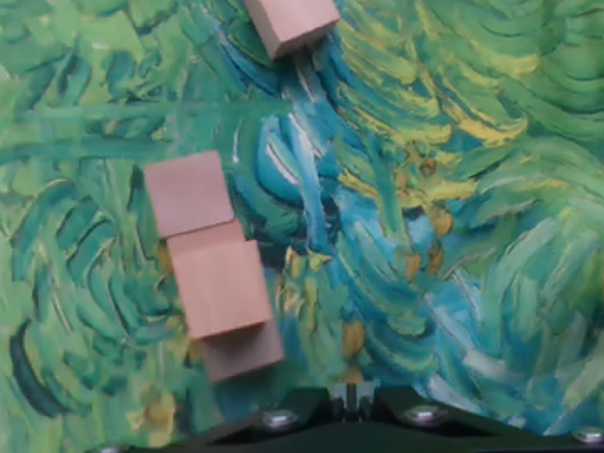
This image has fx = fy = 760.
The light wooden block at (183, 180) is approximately 30 millimetres in width.
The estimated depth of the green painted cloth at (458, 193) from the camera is 360 millimetres.
